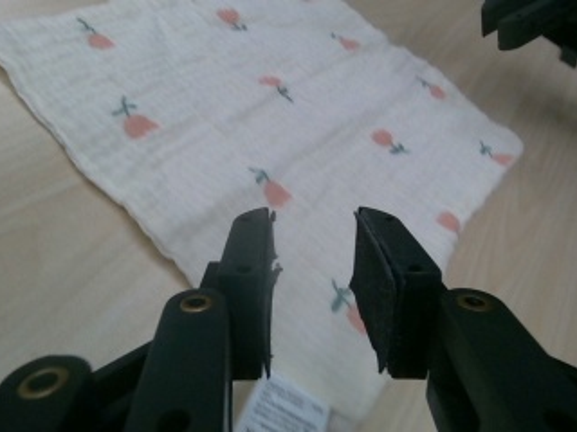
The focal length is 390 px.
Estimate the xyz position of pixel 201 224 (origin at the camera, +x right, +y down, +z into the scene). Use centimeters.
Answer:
(-4.2, 0.4, 18.7)

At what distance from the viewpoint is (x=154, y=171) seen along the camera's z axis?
0.639 ft

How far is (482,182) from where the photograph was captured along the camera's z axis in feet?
0.91

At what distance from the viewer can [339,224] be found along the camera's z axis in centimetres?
21.6

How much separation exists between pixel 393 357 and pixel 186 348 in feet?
0.14

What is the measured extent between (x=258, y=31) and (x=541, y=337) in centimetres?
27.3

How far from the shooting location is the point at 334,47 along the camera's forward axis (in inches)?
12.40

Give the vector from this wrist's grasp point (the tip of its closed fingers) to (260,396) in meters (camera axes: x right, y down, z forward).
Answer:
(-0.017, 0.064, 0.040)

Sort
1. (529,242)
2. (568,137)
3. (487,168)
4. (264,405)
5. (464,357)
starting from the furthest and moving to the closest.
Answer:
(568,137), (487,168), (529,242), (264,405), (464,357)

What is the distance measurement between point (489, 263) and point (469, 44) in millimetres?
273

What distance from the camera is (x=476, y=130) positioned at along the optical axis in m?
0.32

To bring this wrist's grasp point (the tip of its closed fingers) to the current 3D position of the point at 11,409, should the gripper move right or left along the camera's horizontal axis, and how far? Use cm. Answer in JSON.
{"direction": "left", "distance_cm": 4.1}

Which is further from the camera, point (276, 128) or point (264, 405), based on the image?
point (276, 128)

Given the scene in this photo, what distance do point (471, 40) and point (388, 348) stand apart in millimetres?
427

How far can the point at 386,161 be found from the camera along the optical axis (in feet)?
0.84

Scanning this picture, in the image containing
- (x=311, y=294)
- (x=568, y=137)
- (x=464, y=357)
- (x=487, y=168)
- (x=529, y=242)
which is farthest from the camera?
(x=568, y=137)

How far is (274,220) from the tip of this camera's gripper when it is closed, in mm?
90

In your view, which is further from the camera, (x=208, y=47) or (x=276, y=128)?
(x=208, y=47)

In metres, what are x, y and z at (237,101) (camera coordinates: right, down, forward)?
(-0.032, -0.071, 0.242)

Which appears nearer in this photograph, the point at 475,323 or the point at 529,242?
the point at 475,323

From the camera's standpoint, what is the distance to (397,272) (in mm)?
78

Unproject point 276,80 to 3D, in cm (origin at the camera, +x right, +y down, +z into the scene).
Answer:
(-0.8, -9.3, 26.7)

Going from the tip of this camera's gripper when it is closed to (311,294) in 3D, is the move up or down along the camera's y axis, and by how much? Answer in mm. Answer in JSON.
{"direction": "down", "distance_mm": 30}

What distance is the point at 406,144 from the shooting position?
10.81 inches

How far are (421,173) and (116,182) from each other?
0.19 metres

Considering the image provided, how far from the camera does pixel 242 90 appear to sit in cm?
25.0

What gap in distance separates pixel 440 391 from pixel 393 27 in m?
0.37
